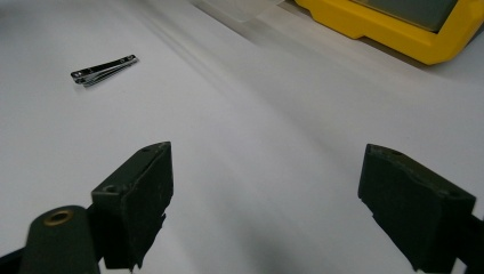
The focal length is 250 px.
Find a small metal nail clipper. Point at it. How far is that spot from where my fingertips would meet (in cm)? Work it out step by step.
Where the fingertips would meet: at (261, 151), depth ≈ 11.2 cm
Small metal nail clipper: at (88, 77), depth ≈ 22.3 cm
Forward = object depth − fingertip depth = 22.3 − 11.2 = 11.1 cm
Right of the fingertips ≈ -14.7 cm
Down from the fingertips ≈ -6.1 cm
Total distance = √(forward² + right² + down²) = √(11.1² + (-14.7)² + (-6.1)²) = 19.4 cm
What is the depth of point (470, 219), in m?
0.063
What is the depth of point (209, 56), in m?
0.240
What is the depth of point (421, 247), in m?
0.068
